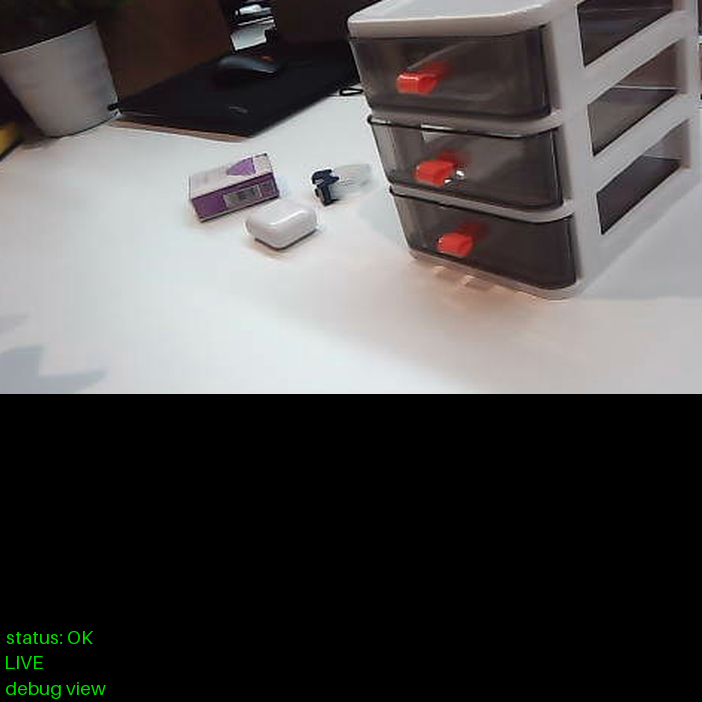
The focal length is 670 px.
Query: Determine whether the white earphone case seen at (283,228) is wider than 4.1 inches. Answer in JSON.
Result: {"estimate": false}
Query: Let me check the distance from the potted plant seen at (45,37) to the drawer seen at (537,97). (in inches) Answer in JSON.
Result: {"estimate_in": 34.7}
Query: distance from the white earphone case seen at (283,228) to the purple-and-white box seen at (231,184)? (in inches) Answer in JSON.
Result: {"estimate_in": 4.2}
